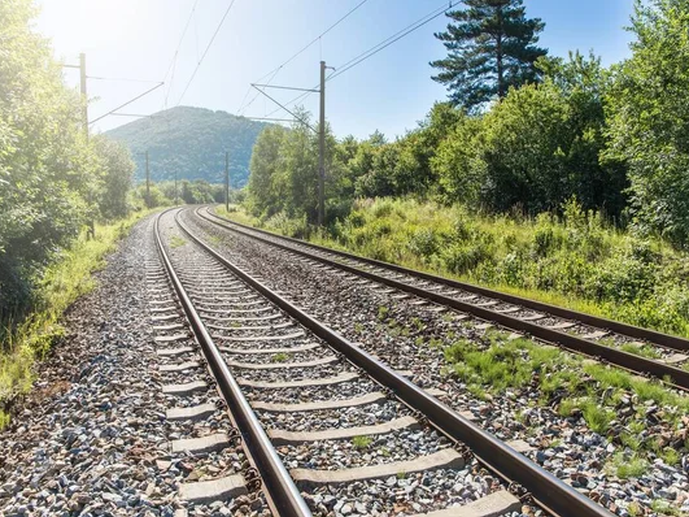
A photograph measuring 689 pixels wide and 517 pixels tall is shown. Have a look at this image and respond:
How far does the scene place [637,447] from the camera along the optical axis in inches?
159

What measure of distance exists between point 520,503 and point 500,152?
1865cm

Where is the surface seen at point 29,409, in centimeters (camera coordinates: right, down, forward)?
(-329, 158, 517)

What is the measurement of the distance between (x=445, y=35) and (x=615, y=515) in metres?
40.5

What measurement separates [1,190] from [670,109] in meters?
12.6

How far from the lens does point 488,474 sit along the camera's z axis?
3.60 m

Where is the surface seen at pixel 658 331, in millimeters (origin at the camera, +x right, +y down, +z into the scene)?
(4691, 1094, 7068)

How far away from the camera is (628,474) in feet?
12.0

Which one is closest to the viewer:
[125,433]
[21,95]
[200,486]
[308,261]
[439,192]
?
[200,486]

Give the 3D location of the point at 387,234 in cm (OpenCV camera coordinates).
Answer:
(173, -97, 1947)

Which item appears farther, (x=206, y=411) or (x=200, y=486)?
(x=206, y=411)

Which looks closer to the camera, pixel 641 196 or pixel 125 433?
pixel 125 433

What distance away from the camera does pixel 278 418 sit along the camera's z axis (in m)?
4.67

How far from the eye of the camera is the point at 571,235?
41.3 feet

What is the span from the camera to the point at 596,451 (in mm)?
4016

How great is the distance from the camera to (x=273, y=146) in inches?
1758

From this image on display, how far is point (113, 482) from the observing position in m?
3.55

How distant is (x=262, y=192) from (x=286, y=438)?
131ft

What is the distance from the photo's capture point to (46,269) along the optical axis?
10.9 metres

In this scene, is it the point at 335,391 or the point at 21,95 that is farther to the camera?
the point at 21,95

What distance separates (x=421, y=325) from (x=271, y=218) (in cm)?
2631

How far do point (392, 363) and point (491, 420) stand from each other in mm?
1739

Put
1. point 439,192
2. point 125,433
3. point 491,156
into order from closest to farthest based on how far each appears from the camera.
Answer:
1. point 125,433
2. point 491,156
3. point 439,192
